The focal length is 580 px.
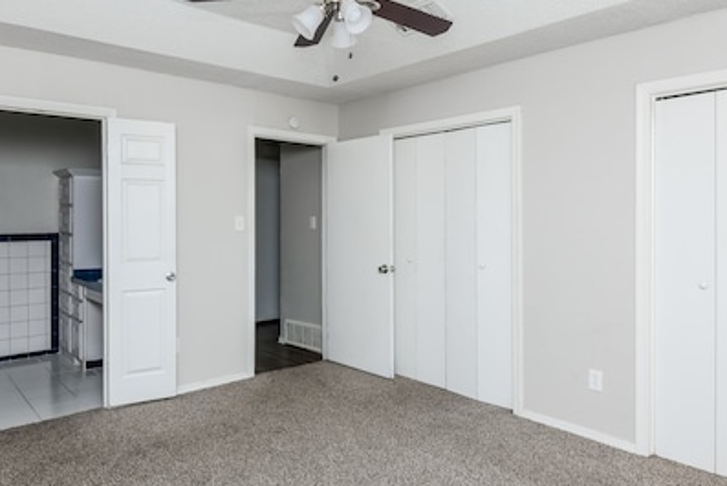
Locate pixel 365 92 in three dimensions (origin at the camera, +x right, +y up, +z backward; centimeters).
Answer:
(1, 124, -471)

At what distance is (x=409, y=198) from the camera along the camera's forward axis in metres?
4.62

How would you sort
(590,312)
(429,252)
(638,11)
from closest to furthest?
(638,11), (590,312), (429,252)

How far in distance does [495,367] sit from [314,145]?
2651mm

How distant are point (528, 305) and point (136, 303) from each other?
103 inches

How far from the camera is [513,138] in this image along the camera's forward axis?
12.5 ft

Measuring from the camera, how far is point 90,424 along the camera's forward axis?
3.56 m

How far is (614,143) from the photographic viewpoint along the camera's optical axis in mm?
3330

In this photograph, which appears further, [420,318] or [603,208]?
[420,318]

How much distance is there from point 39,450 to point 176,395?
108cm

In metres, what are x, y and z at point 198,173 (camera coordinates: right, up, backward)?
(-1.25, 0.53, -4.28)

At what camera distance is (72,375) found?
15.4ft

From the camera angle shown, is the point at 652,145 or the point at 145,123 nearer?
the point at 652,145

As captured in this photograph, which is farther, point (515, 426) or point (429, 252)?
point (429, 252)

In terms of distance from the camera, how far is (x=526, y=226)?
378 centimetres

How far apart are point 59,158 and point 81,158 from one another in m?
0.21

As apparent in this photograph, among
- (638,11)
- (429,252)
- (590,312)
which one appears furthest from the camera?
(429,252)

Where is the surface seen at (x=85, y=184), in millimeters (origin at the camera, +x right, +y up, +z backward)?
(-2471, 522, -4982)

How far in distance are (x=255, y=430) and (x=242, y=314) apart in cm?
125

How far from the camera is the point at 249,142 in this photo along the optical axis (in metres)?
4.57

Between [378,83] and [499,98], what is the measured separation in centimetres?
98

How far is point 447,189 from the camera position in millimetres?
4316

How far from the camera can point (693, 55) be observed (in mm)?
3017
